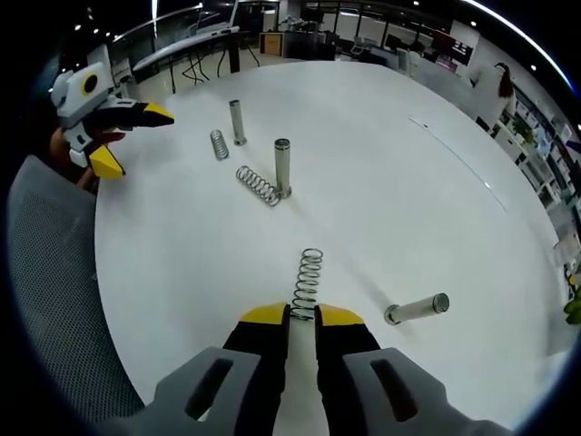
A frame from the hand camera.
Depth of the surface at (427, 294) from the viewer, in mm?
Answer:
The camera is 133 millimetres from the surface at (427, 294).
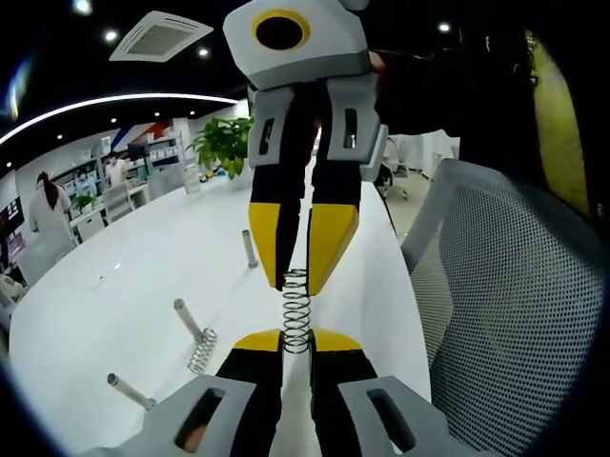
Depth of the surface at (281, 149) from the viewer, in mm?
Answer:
The camera is 106 millimetres from the surface at (281, 149).
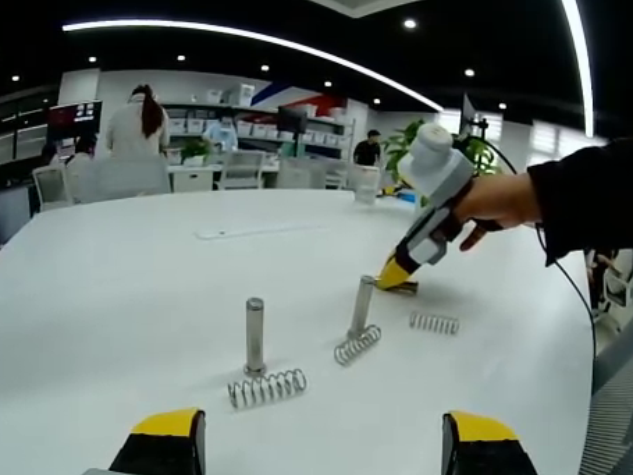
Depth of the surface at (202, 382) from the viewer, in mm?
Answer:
The camera is 176 millimetres from the surface at (202, 382).
